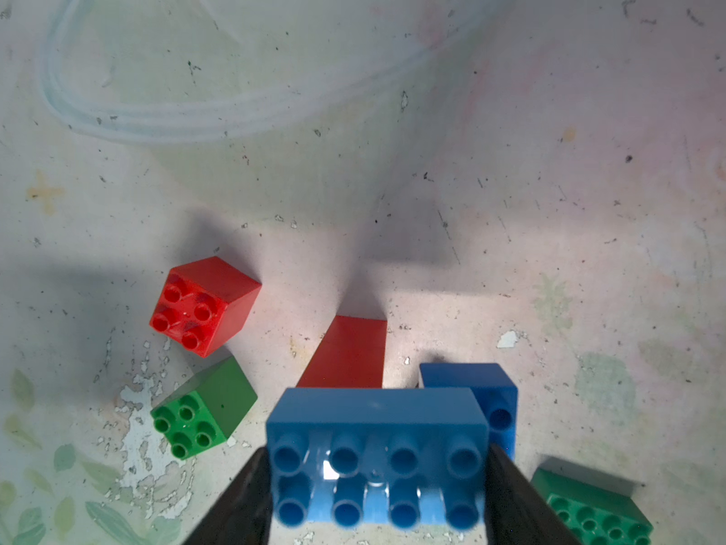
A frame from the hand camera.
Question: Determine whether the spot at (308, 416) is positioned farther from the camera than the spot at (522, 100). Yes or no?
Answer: No.

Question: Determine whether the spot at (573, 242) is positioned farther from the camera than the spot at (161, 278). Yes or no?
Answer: No.

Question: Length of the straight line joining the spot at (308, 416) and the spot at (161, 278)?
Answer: 6.8 inches.

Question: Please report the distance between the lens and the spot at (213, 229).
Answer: 7.6 inches.

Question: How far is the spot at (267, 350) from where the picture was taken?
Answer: 7.9 inches.

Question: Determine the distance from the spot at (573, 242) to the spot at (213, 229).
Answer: 8.3 inches.

